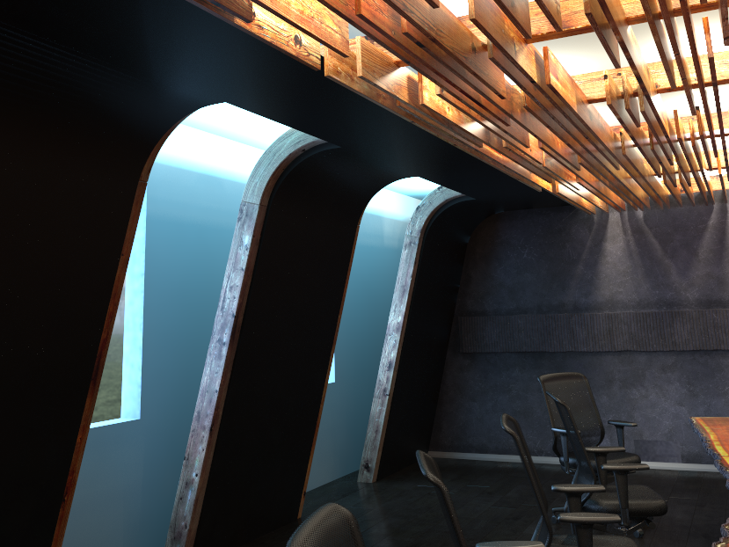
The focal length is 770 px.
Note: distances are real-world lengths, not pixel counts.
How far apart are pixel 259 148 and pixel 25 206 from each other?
4.25m

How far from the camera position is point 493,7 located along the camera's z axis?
126 inches

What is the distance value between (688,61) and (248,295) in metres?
3.53

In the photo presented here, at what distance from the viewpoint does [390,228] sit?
11.1 metres

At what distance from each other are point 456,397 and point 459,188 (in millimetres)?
3464

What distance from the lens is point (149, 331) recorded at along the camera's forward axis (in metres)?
6.51

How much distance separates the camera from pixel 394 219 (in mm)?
11276

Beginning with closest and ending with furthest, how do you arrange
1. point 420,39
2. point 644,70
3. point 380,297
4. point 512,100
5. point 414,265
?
point 420,39
point 644,70
point 512,100
point 414,265
point 380,297

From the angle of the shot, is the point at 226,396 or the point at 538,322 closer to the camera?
the point at 226,396

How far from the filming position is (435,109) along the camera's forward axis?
4.32 m

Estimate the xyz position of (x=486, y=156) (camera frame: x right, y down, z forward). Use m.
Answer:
(0.92, -0.87, 5.75)

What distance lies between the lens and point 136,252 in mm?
6513

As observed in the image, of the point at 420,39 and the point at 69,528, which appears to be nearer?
the point at 420,39

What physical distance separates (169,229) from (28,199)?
277cm

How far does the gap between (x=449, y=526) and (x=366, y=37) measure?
239 cm

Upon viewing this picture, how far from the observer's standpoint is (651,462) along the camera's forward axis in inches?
368

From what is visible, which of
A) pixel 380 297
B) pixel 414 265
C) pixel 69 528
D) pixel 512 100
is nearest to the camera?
pixel 512 100

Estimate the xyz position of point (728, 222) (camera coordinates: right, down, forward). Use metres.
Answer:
(4.20, -0.59, 9.01)

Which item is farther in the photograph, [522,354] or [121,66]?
[522,354]

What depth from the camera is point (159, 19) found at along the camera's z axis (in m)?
3.13

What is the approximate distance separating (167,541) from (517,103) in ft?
13.5

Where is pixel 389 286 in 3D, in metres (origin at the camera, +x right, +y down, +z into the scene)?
(0.34, 0.16, 10.96)

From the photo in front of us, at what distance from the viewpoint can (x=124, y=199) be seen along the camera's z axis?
4596 mm
